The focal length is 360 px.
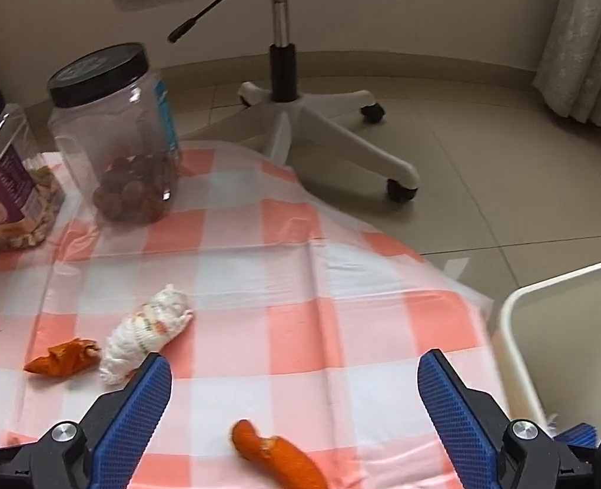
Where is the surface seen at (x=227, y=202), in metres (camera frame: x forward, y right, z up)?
(0.349, -0.071, 0.041)

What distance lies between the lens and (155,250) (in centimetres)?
31.1

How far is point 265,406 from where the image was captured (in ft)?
0.745

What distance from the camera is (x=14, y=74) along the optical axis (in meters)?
0.859

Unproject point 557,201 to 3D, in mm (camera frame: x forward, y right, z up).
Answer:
(751, 654, 118)

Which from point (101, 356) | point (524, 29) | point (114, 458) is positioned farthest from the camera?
point (524, 29)

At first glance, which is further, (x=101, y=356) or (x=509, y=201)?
(x=509, y=201)

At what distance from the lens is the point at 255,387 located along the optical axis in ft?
0.774

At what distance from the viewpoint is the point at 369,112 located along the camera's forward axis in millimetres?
902

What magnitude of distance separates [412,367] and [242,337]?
4.97 inches

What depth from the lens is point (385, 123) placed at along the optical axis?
921mm

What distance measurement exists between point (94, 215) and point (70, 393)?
0.190 meters

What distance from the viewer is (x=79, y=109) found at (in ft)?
0.780

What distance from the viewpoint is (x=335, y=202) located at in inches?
28.45

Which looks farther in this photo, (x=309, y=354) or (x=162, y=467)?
(x=309, y=354)

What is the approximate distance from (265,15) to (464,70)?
72.1cm

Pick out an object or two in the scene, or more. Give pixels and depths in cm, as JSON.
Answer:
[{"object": "orange scrap", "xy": [284, 465], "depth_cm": 18.2}, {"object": "worktop", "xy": [242, 249], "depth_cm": 31.0}]

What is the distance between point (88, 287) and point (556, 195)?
991mm
